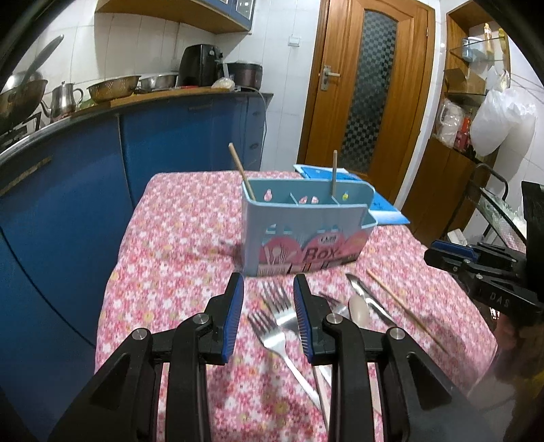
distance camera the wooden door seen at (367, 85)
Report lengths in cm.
105.7 centimeters
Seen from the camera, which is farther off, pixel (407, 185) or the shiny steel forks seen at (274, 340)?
pixel (407, 185)
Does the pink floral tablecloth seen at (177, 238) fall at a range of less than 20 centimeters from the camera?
no
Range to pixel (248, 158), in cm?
135.1 centimeters
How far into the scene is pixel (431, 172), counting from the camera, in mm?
1031 millimeters
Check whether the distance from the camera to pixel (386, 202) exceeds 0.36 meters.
yes
